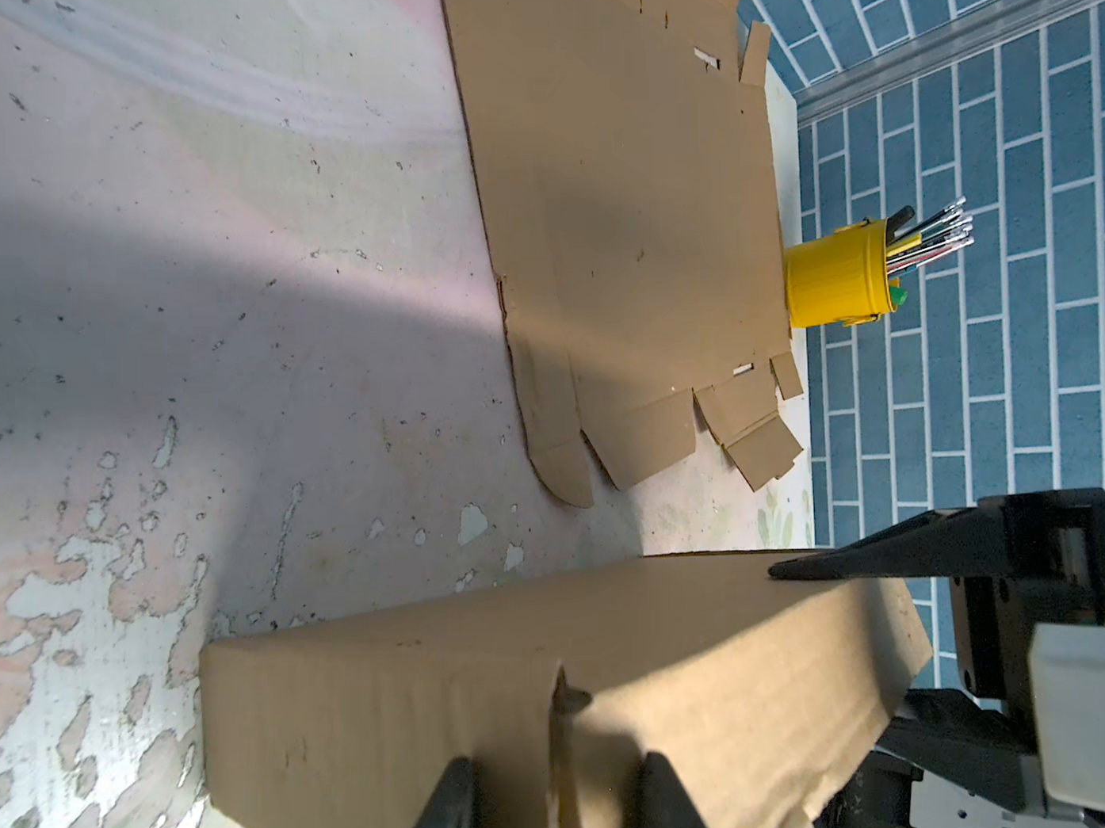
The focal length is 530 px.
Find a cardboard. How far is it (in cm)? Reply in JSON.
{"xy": [718, 665], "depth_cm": 11.4}
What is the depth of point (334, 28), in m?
0.226
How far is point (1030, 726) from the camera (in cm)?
17.9
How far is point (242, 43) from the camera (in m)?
0.199
